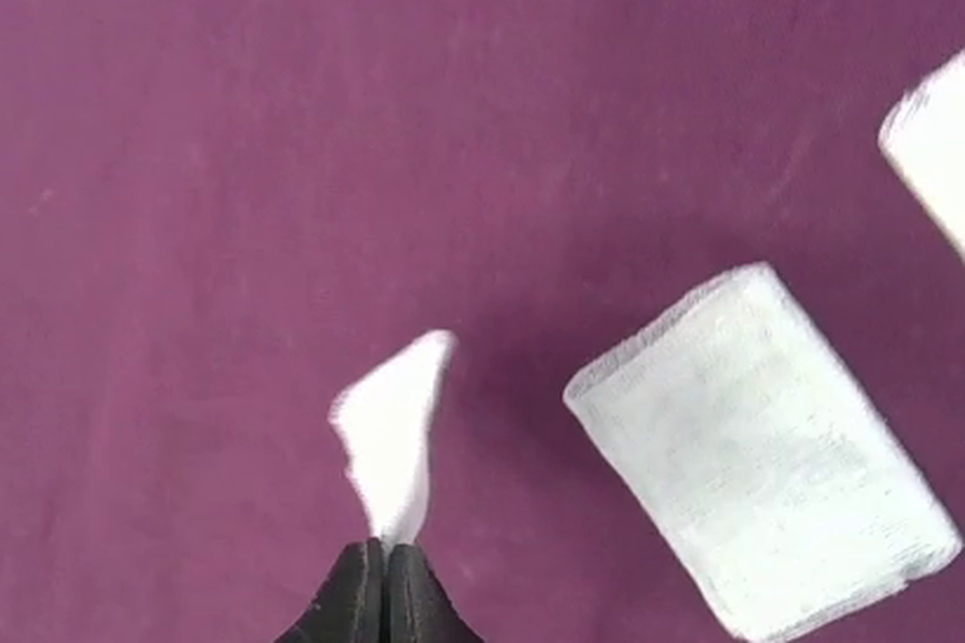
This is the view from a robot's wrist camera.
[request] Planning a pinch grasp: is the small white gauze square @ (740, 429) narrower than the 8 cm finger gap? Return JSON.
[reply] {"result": true}
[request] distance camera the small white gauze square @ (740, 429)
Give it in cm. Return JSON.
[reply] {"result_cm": 19}
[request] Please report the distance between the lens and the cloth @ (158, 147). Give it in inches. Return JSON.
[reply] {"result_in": 10}
